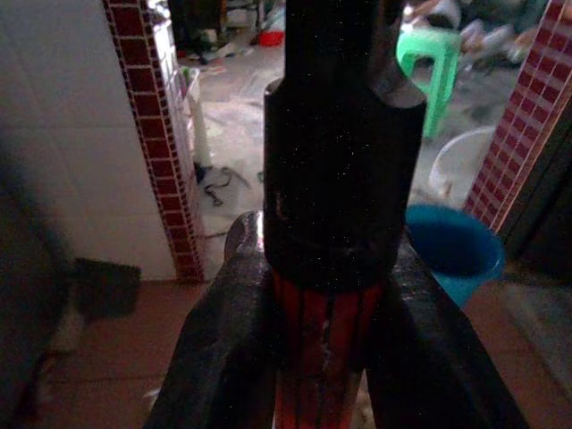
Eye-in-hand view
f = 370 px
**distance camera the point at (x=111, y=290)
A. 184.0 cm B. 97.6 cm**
B

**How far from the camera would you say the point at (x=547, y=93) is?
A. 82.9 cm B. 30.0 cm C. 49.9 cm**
A

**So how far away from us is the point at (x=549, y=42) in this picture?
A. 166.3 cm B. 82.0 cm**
B

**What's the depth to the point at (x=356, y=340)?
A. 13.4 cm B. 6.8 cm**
B

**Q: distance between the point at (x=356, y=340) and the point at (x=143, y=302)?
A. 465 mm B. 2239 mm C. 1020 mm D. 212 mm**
C

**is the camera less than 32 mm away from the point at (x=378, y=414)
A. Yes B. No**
B

